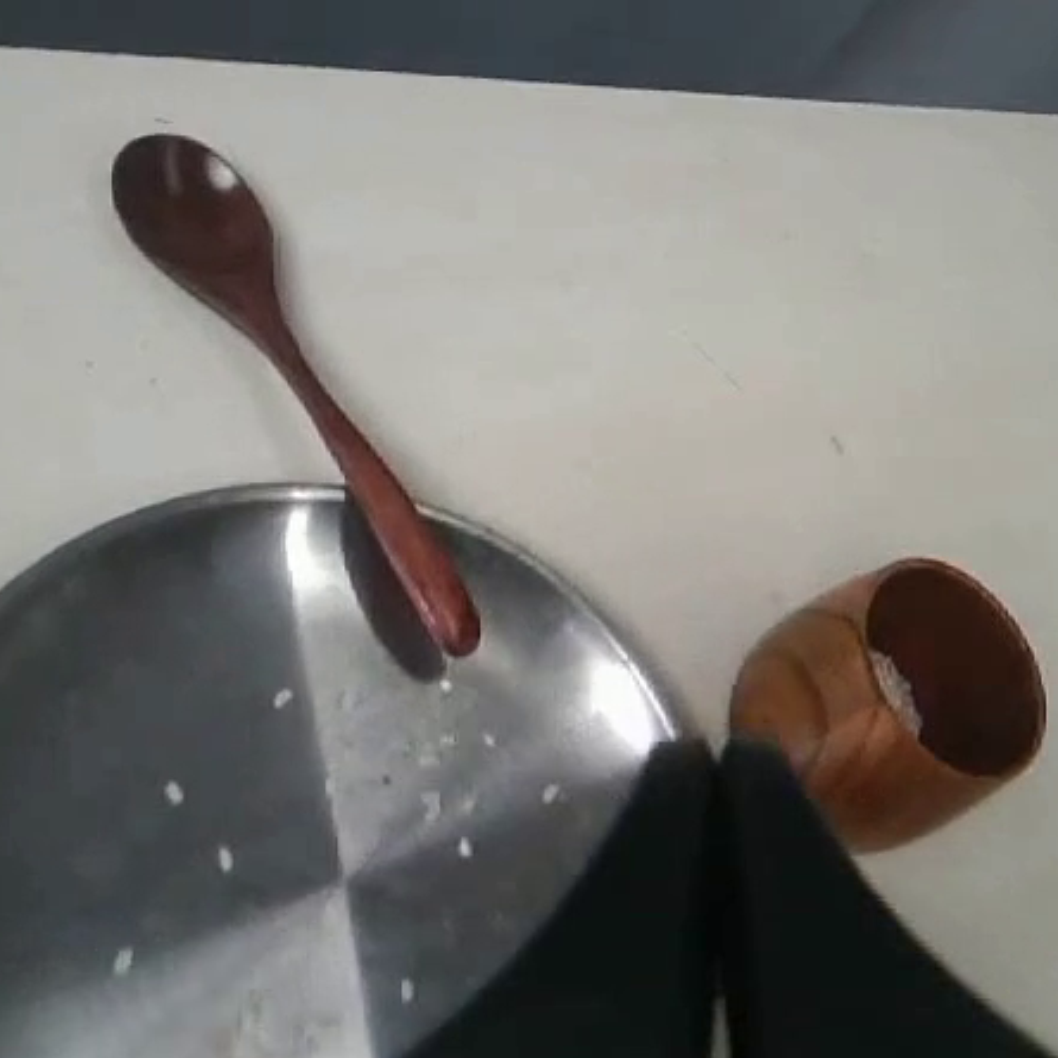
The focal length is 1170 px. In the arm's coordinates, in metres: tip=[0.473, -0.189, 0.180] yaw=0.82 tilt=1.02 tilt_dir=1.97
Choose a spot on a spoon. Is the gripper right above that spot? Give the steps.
Spoon: pixel (191, 215)
Spot straight below the gripper: (224, 1037)
Gap right in the image: about -0.053 m
Gap up in the image: about 0.213 m
Image right, in the arm's axes = (cos(yaw), sin(yaw)) = (cos(0.82), sin(0.82)) = (0.682, 0.731)
Image up, in the arm's axes = (-sin(yaw), cos(yaw)) = (-0.731, 0.682)
Move = gap right * image right + gap up * image up = -0.053 * (0.682, 0.731) + 0.213 * (-0.731, 0.682) = (-0.192, 0.107) m
Target = tip + move = (0.473, -0.189) + (-0.192, 0.107) = (0.281, -0.082) m
Length of the move = sqrt((-0.192)^2 + 0.107^2) = 0.220 m
Lined up (within 0.02 m)? 0.220 >= 0.02, so no
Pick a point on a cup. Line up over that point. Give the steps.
Cup: pixel (909, 640)
Spot straight below the gripper: (224, 1037)
Gap right in the image: about 0.172 m
Gap up in the image: about 0.121 m
Image right, in the arm's axes = (cos(yaw), sin(yaw)) = (cos(0.82), sin(0.82)) = (0.682, 0.731)
Image up, in the arm's axes = (-sin(yaw), cos(yaw)) = (-0.731, 0.682)
Move = gap right * image right + gap up * image up = 0.172 * (0.682, 0.731) + 0.121 * (-0.731, 0.682) = (0.029, 0.208) m
Target = tip + move = (0.473, -0.189) + (0.029, 0.208) = (0.502, 0.019) m
Length of the move = sqrt(0.029^2 + 0.208^2) = 0.210 m
Lined up to begin with (within 0.02 m)? 0.210 >= 0.02, so no
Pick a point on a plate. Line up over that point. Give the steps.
Plate: pixel (255, 842)
Spot straight below the gripper: (224, 1037)
Gap right in the image: about -0.001 m
Gap up in the image: about 0.042 m
Image right, in the arm's axes = (cos(yaw), sin(yaw)) = (cos(0.82), sin(0.82)) = (0.682, 0.731)
Image up, in the arm's axes = (-sin(yaw), cos(yaw)) = (-0.731, 0.682)
Move = gap right * image right + gap up * image up = -0.001 * (0.682, 0.731) + 0.042 * (-0.731, 0.682) = (-0.031, 0.028) m
Target = tip + move = (0.473, -0.189) + (-0.031, 0.028) = (0.442, -0.161) m
Length of the move = sqrt((-0.031)^2 + 0.028^2) = 0.042 m
Lined up to begin with (within 0.02 m)? 0.042 >= 0.02, so no
